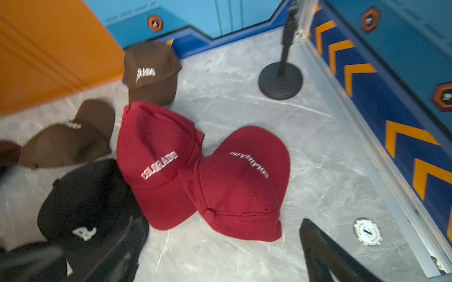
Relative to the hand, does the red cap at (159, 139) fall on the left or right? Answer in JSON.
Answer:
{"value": "left"}
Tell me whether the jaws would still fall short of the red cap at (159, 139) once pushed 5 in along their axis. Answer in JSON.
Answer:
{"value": true}
